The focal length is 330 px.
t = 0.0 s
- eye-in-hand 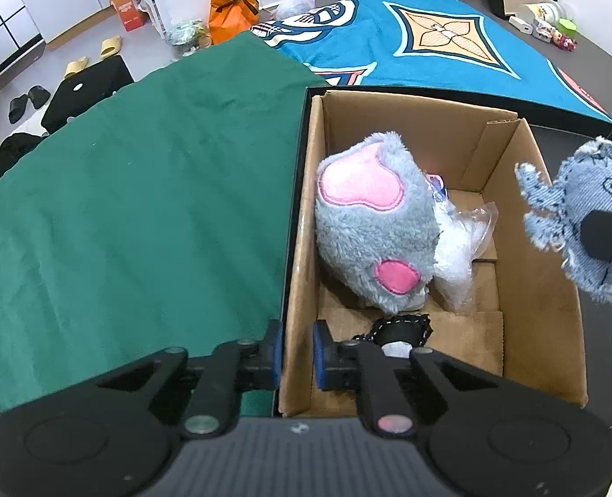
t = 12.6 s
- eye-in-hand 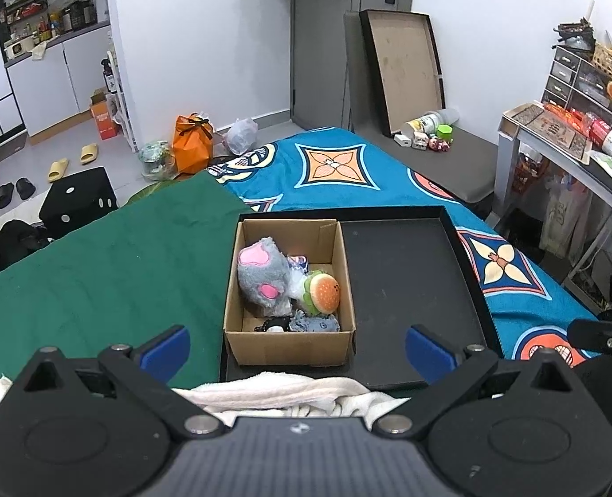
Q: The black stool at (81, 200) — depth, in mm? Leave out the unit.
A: 1064
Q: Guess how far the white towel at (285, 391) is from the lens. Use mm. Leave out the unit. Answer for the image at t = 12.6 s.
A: 329
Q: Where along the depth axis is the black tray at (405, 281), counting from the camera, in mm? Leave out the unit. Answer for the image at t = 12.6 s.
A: 551
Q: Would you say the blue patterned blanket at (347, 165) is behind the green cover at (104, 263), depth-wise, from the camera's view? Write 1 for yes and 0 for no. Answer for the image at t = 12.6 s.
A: 1
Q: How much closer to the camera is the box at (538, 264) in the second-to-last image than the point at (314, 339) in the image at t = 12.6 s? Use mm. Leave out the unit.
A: 200
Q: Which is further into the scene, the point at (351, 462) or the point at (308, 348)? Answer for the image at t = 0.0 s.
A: point at (308, 348)
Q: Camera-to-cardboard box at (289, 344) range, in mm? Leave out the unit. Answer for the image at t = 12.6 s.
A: 379
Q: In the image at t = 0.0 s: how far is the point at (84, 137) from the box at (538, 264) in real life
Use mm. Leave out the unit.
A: 520
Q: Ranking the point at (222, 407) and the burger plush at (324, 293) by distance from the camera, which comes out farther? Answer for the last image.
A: burger plush at (324, 293)
